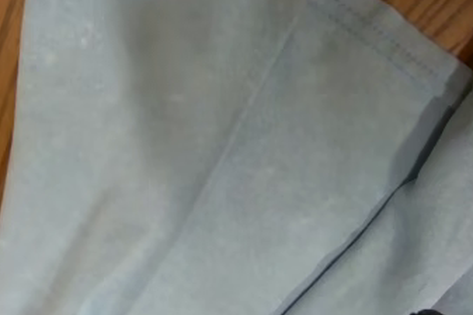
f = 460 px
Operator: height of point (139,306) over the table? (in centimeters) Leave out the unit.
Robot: 0.0
